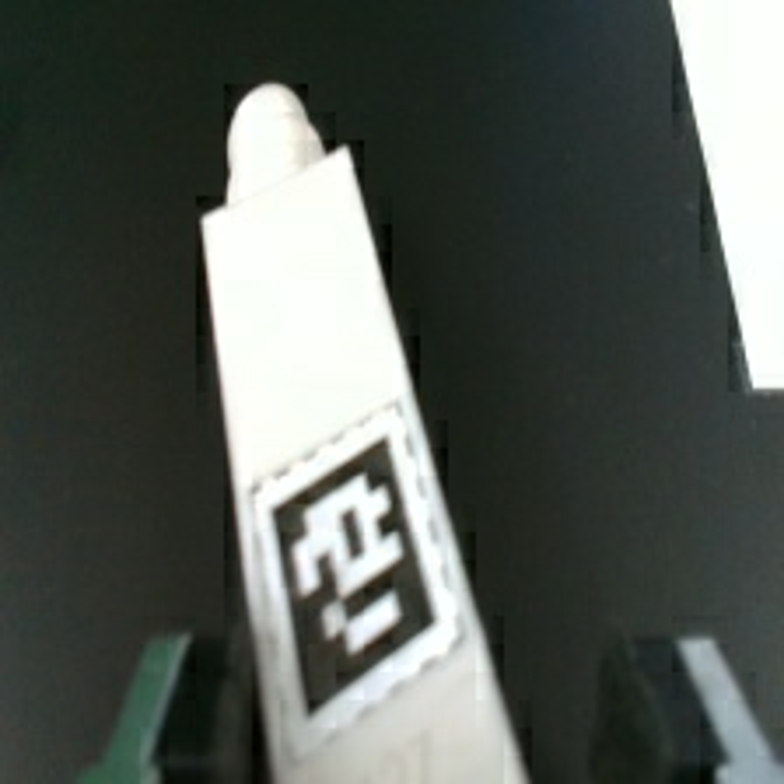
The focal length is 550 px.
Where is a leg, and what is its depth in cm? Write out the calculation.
Location: (334, 386)
Edge pixels: (231, 480), (420, 426)
Apparent size = sqrt((420 - 231)^2 + (480 - 426)^2) = 197 px
Physical size: about 3.1 cm
Depth = focal length * physical size / apparent size = 550 * 3.1 / 197 = 8.7 cm
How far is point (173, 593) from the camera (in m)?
0.118
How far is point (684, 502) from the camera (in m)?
0.116
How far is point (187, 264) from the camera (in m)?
0.150
